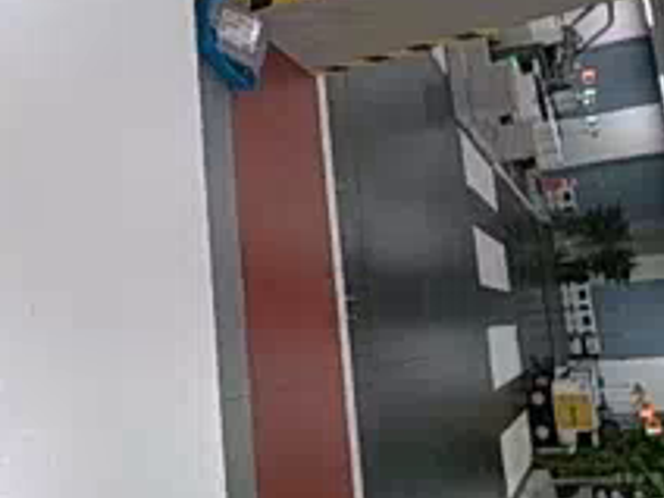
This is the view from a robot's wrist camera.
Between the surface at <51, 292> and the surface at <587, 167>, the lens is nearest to the surface at <51, 292>.
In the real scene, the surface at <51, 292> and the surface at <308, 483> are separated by 7.5 ft, point to point.
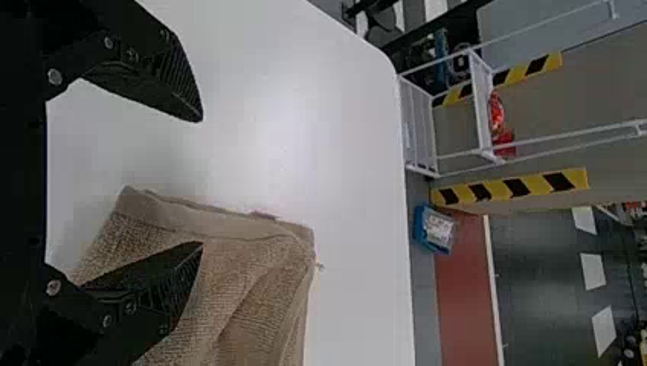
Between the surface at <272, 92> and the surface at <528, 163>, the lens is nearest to the surface at <272, 92>.
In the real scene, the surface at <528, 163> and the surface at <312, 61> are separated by 5.6 ft, point to point.
